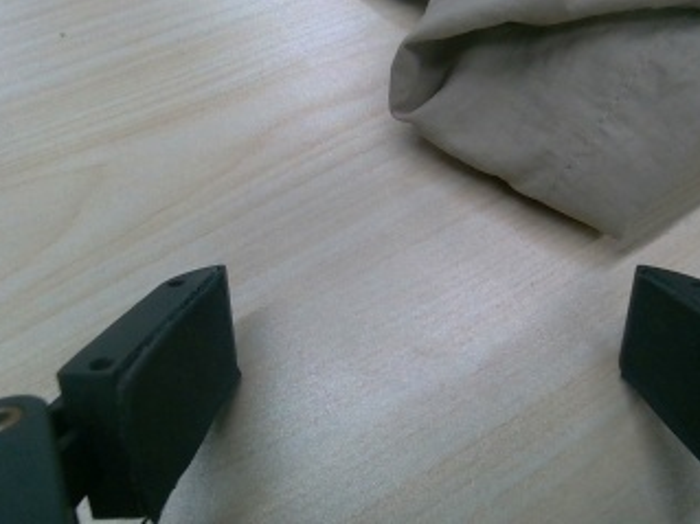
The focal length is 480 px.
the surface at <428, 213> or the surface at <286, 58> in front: The surface at <428, 213>.
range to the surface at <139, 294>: 0.116 meters.
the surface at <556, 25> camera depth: 0.110 meters.
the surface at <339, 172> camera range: 0.131 meters.
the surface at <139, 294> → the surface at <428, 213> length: 0.074 meters.
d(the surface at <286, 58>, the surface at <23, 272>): 0.096 meters.
